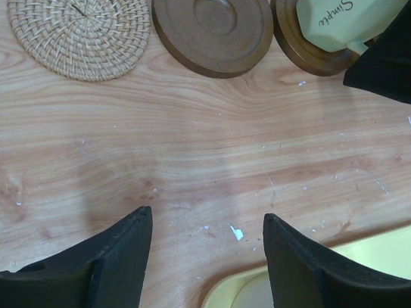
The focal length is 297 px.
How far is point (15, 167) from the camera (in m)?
0.198
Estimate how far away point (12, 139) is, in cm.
19.8
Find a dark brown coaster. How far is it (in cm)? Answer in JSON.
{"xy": [306, 54], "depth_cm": 28.0}
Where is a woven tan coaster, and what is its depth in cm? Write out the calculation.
Pixel: (79, 31)
Edges: (17, 38), (148, 38)
Apparent size = 148 - 17 = 131 px
Physical size ≈ 9.1 cm
Distance = focal length × physical size / apparent size = 297 × 9.1 / 131 = 20.6 cm
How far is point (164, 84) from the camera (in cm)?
24.0
